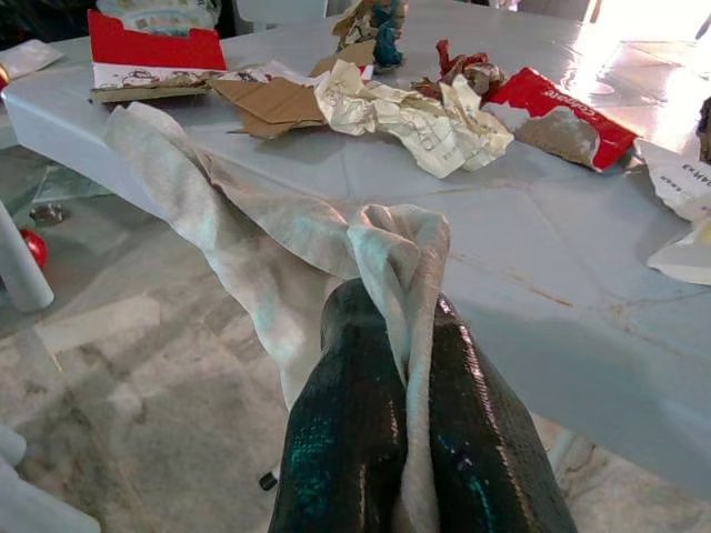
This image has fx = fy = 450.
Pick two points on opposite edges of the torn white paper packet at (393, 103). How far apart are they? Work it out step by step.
Real span ≈ 12.4 cm
Edges: (330, 74), (502, 153)
Span in pixels = √((502 - 330)² + (153 - 74)²) = 189 px
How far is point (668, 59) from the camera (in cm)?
60.8
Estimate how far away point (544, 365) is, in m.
0.193
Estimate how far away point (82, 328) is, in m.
1.084
